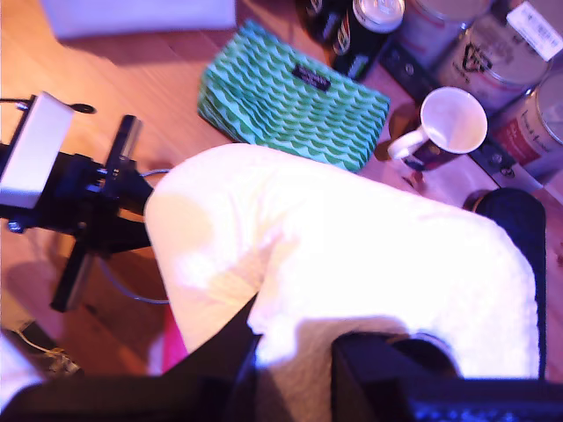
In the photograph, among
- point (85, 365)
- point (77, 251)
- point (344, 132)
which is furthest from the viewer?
point (344, 132)

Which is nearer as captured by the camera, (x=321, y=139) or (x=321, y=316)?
(x=321, y=316)

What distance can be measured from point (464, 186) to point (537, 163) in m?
0.09

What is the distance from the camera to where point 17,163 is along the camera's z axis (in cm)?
23.6

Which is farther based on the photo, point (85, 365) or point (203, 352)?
point (85, 365)

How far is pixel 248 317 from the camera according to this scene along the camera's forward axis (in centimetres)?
10.2

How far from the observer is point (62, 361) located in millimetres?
398

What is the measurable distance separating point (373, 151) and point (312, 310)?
0.43 meters

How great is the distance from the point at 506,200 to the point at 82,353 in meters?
0.50

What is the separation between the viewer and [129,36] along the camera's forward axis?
510 millimetres

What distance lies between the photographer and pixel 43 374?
383mm

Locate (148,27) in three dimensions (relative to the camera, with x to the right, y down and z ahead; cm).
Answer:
(-17.6, -23.4, 50.5)

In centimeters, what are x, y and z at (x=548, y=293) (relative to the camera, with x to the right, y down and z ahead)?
(33.5, 10.3, 51.4)

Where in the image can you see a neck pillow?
[352, 255]

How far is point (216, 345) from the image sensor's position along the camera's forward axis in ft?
0.30

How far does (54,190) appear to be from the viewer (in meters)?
0.30

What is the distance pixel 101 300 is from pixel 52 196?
16.0 centimetres

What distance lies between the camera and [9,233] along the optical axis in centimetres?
42.1
